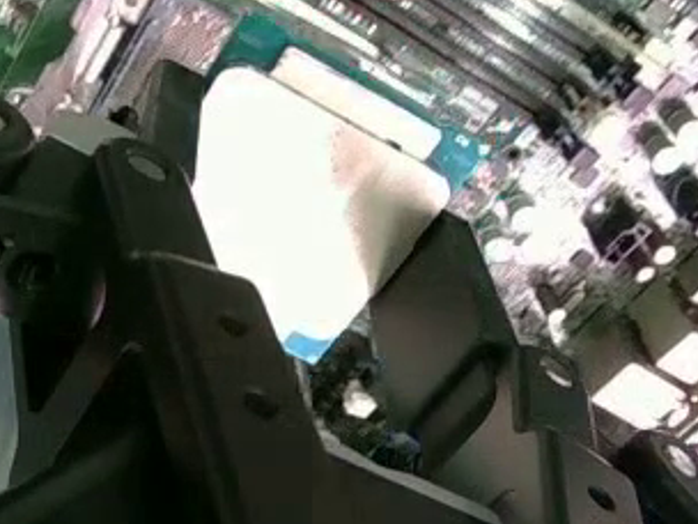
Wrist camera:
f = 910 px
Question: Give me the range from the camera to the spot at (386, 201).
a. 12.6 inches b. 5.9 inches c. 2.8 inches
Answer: b

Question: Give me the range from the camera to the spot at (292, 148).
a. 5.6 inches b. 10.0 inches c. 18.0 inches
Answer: a

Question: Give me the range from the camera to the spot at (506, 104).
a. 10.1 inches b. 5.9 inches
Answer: a

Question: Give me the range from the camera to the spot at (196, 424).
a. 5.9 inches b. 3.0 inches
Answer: b

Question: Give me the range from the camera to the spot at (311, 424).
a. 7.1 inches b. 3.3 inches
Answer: b

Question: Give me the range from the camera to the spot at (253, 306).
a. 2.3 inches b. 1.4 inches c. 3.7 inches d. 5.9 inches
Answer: c

